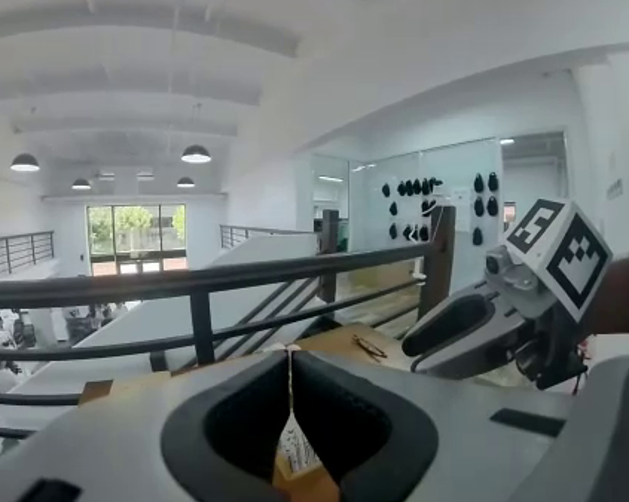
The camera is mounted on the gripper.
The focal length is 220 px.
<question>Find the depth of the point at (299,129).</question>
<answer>Roughly 302.8 centimeters from the viewpoint.</answer>
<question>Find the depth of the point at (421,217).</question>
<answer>Roughly 373.8 centimeters from the viewpoint.</answer>
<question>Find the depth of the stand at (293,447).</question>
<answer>Roughly 31.9 centimeters from the viewpoint.</answer>
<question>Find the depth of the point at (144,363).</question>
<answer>Roughly 162.1 centimeters from the viewpoint.</answer>
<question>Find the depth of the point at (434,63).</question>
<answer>Roughly 135.0 centimeters from the viewpoint.</answer>
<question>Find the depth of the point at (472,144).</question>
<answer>Roughly 287.3 centimeters from the viewpoint.</answer>
